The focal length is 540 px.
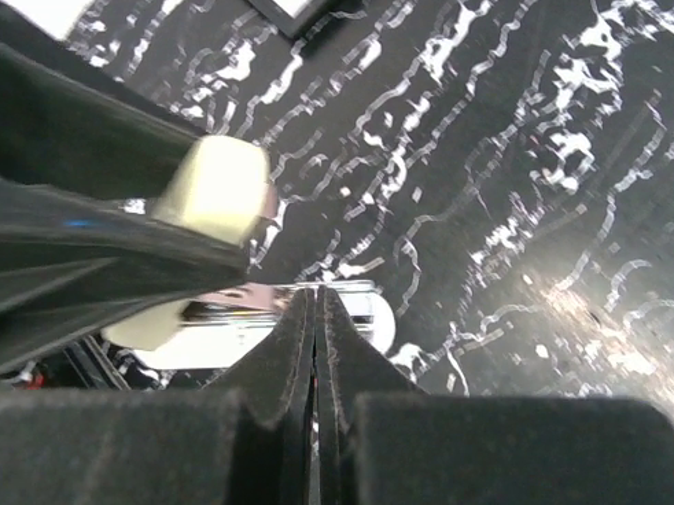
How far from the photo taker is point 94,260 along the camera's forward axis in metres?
0.132

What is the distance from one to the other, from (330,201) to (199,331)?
255 millimetres

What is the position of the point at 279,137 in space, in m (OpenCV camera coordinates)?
(-0.051, -0.101, 0.471)

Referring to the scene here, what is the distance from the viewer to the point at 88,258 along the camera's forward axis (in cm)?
13.1

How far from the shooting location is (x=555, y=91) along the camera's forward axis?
0.393 metres

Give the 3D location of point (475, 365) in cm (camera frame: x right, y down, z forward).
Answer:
(9.6, 7.8, 38.0)

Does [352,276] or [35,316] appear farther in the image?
[352,276]

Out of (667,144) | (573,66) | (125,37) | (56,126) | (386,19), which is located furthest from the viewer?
(125,37)

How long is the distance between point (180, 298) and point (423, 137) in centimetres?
31.0

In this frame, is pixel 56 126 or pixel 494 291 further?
pixel 494 291

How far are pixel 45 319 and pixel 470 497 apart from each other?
0.480ft

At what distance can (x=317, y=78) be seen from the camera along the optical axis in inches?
18.42

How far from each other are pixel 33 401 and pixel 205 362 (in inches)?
7.34

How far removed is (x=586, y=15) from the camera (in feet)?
1.293

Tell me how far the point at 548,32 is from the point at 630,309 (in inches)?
8.32

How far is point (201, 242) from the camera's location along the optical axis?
0.455ft

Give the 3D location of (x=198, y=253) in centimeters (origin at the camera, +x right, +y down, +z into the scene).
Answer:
(-3.6, 0.0, 13.8)

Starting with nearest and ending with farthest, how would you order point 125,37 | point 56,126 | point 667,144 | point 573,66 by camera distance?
point 56,126, point 667,144, point 573,66, point 125,37

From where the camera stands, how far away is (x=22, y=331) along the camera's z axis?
14.5 cm

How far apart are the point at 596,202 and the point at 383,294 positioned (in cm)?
16.2

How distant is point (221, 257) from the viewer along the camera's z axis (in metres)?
0.143

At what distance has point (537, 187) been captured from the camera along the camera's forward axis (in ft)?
1.265

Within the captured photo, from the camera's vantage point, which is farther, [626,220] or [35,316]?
[626,220]
